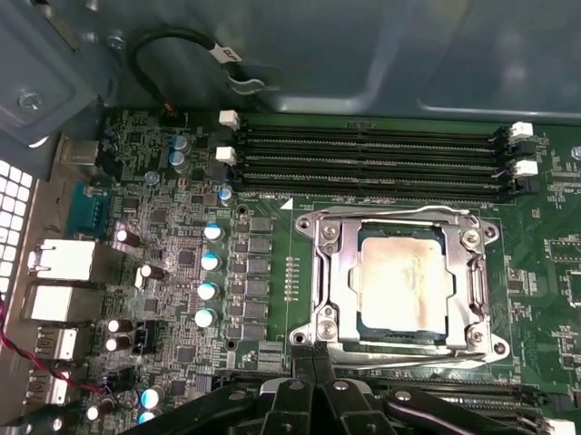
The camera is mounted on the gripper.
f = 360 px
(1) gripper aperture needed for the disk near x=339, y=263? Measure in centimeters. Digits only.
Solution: Disk not found.
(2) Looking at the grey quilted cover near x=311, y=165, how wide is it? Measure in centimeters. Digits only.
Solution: Can't see any grey quilted cover.
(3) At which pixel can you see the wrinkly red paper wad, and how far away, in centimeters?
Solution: Not in view.
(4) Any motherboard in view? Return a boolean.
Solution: True
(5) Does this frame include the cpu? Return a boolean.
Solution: True
